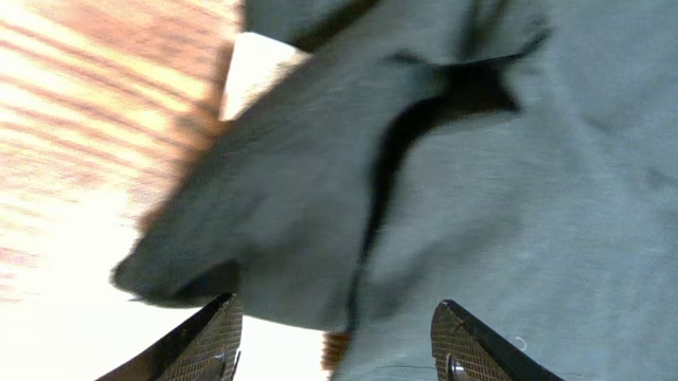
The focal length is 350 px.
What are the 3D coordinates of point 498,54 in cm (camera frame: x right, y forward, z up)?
(6.4, 13.7, 5.5)

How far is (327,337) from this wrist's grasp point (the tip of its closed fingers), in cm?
6.3

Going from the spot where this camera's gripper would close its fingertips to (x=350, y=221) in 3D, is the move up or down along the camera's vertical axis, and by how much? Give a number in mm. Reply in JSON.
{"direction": "up", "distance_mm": 22}

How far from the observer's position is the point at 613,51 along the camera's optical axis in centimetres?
15.3

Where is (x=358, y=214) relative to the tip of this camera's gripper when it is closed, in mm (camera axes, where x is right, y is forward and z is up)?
(8, 42, 25)

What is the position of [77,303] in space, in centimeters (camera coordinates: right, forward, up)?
(-9.1, 11.8, -3.9)

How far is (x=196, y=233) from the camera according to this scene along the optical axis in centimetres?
12.2

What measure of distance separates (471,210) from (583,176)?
0.064 m

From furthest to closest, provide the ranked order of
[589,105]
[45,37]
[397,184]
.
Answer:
[589,105] > [397,184] > [45,37]

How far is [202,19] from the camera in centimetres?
10.7

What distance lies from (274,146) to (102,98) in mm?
55

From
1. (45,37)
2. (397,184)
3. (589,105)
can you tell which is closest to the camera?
(45,37)

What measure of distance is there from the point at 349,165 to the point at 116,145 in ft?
0.256

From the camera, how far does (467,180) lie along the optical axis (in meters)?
0.149

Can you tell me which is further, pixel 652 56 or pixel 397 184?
pixel 652 56

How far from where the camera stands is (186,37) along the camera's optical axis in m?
0.107

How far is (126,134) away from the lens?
10.9 cm

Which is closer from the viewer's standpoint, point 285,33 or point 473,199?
point 285,33

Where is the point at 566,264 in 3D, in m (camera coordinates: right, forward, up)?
(0.121, 0.183, -0.039)

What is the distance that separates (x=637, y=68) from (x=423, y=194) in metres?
0.121

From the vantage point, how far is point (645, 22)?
0.503 ft

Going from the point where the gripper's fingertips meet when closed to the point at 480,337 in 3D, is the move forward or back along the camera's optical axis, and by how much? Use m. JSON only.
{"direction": "back", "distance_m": 0.026}

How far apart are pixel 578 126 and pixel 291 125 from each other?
0.439ft

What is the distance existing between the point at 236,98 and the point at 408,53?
0.063 m

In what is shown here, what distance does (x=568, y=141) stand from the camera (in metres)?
0.159

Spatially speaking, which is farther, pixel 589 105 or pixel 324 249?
pixel 589 105

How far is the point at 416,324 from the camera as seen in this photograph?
6.15 inches
